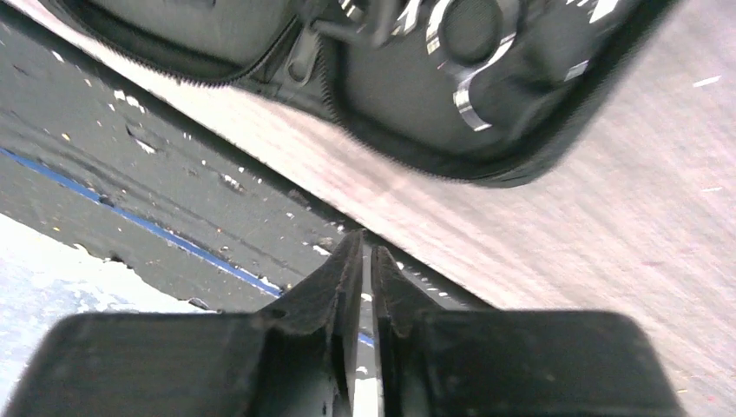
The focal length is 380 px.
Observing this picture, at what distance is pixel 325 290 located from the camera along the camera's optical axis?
0.095 m

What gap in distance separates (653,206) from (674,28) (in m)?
0.073

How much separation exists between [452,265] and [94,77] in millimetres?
175

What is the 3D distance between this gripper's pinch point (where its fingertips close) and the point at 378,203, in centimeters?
3.0

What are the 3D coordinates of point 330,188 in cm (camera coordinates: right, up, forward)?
(-1.8, 0.9, 16.8)

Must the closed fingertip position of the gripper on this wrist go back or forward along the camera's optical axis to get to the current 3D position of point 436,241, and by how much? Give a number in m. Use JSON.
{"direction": "forward", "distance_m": 0.032}

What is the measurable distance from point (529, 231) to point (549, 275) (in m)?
0.032

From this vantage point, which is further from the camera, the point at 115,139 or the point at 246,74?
the point at 115,139

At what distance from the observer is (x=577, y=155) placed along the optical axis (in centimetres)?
14.8

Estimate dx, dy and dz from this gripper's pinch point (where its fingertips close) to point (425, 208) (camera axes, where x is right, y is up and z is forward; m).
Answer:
(0.028, 0.018, 0.020)

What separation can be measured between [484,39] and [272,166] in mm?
97

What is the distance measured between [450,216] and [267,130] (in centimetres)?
8.8

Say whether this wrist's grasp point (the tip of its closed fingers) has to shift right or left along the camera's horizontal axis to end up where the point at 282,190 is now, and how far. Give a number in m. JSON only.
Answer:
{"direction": "left", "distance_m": 0.037}

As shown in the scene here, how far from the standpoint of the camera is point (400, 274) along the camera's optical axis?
0.106 metres

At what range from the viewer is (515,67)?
120mm

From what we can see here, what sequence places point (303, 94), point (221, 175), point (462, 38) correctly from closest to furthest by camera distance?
1. point (462, 38)
2. point (303, 94)
3. point (221, 175)

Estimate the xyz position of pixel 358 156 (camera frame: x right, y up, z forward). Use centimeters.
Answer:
(-0.5, 2.2, 15.7)

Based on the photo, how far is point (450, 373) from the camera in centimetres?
4.1

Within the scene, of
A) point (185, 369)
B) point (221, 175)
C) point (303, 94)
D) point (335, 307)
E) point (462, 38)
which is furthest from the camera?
point (221, 175)

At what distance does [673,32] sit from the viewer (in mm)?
121

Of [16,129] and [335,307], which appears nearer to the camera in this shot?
[335,307]

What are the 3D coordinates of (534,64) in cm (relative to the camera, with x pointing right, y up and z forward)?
(5.2, 4.6, 11.9)

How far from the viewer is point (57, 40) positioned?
0.139 meters

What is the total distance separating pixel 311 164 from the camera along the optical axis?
161mm

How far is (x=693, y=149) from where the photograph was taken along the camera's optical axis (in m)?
0.143

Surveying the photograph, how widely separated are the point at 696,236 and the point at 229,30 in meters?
0.213
